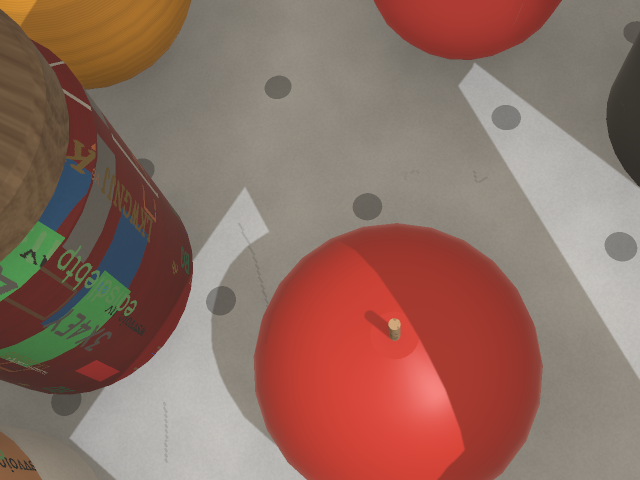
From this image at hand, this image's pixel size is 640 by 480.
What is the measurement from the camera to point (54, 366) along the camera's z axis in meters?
0.193

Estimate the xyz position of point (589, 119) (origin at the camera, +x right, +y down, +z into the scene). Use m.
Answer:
(0.093, -0.042, 0.248)

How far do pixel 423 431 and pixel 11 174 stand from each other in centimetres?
10.0

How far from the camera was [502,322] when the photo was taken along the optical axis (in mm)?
165

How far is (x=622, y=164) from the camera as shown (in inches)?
9.46

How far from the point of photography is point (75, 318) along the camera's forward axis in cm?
17.6

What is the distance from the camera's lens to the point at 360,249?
0.570 feet

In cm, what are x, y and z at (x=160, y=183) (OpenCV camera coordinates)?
(-5.7, -2.0, 25.6)

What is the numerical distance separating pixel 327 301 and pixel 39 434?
0.371 feet

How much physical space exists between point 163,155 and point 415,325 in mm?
137

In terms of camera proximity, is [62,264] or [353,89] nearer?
[62,264]

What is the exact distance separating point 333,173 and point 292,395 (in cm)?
10.4

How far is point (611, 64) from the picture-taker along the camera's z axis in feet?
0.836

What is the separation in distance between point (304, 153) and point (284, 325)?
0.098 metres

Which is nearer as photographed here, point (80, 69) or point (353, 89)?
point (80, 69)

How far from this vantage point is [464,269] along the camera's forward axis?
169 mm

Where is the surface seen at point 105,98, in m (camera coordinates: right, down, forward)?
(-0.081, -0.053, 0.271)

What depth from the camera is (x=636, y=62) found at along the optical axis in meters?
0.216

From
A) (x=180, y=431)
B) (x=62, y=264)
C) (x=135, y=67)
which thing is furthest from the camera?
(x=135, y=67)

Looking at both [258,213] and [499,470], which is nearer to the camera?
[499,470]

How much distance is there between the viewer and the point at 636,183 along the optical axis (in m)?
0.238

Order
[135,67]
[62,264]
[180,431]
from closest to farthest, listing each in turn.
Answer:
1. [62,264]
2. [180,431]
3. [135,67]

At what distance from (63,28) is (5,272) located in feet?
0.327
